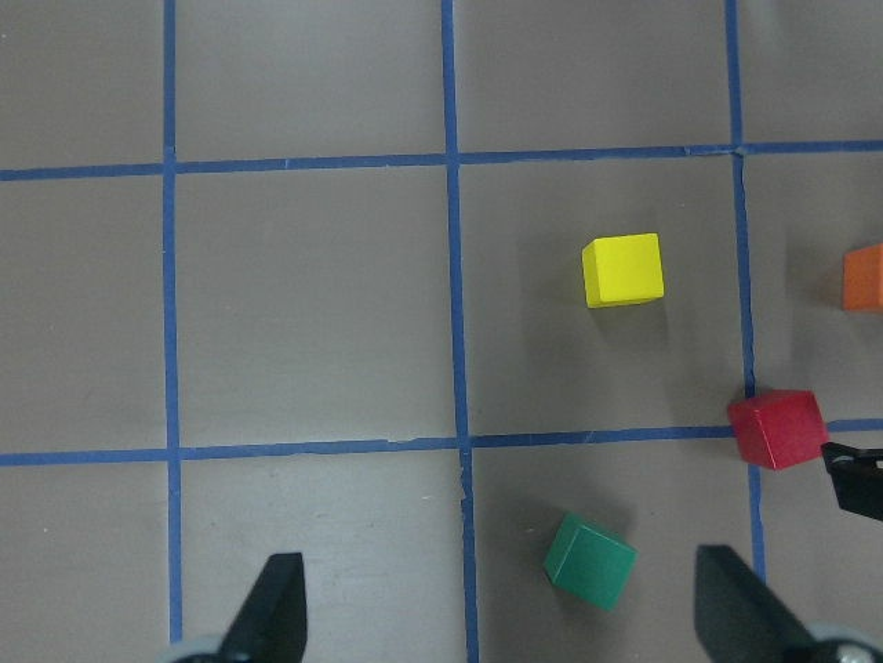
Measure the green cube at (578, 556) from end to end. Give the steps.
Physical size ≈ 5.9 cm
Endpoints: (553, 544), (626, 579)
Apparent size = √((626 - 553)² + (579 - 544)²) = 81 px
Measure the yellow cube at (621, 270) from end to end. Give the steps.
Physical size ≈ 6.0 cm
Endpoints: (583, 274), (662, 266)
Apparent size = √((662 - 583)² + (274 - 266)²) = 79 px
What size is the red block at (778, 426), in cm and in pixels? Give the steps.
Physical size ≈ 5.8 cm
Endpoints: (768, 392), (791, 465)
Apparent size = √((791 - 768)² + (465 - 392)²) = 77 px
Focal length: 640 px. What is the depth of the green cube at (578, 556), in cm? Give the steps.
Depth = focal length · physical size / apparent size = 640 · 5.9 / 81 = 46.6 cm
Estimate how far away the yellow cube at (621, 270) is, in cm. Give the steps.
Depth = focal length · physical size / apparent size = 640 · 6.0 / 79 = 48.6 cm
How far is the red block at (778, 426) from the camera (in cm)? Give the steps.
Depth = focal length · physical size / apparent size = 640 · 5.8 / 77 = 48.2 cm
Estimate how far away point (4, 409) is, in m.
0.526
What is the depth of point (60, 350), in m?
0.529
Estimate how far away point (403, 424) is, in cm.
53.0
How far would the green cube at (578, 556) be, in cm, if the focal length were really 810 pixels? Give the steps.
Depth = focal length · physical size / apparent size = 810 · 5.9 / 81 = 59.0 cm
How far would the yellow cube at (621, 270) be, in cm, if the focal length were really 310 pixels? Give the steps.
Depth = focal length · physical size / apparent size = 310 · 6.0 / 79 = 23.5 cm
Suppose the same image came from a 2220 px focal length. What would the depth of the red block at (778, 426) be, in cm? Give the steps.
Depth = focal length · physical size / apparent size = 2220 · 5.8 / 77 = 167.2 cm
